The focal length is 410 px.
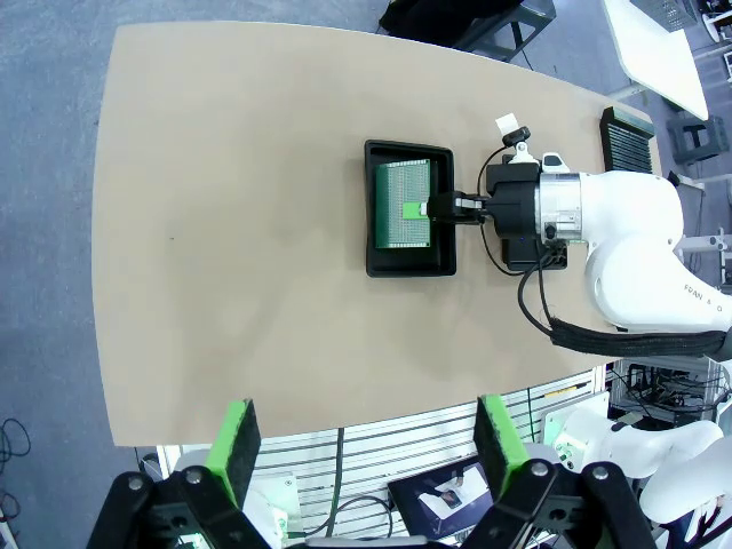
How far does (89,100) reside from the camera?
1138 mm

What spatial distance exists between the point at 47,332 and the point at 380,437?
3.916 feet

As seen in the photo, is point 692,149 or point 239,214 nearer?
point 239,214

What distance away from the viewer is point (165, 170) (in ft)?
1.57

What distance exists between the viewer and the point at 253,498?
629mm

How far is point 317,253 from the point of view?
0.55m

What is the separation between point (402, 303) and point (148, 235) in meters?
0.36

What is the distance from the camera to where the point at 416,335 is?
0.60m

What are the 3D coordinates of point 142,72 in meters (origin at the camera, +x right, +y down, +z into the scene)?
(-0.307, -0.285, 0.457)

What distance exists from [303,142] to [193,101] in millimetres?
164

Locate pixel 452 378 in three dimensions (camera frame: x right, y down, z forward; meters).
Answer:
(0.136, 0.154, 0.628)

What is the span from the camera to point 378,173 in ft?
1.84

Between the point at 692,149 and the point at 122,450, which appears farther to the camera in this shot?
the point at 692,149

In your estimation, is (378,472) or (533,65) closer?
(378,472)

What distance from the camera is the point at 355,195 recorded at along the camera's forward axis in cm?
56.7

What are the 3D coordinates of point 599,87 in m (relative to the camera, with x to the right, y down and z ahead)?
(1.427, -1.177, 2.039)

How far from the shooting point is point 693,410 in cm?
140.7

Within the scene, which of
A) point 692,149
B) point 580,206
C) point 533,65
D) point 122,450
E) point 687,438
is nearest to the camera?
point 580,206

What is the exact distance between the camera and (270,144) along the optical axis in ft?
1.72

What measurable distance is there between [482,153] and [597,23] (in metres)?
2.49

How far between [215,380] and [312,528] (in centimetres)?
40.5

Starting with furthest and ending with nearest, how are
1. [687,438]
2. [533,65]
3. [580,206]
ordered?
1. [533,65]
2. [687,438]
3. [580,206]

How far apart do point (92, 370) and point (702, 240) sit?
2.48 m
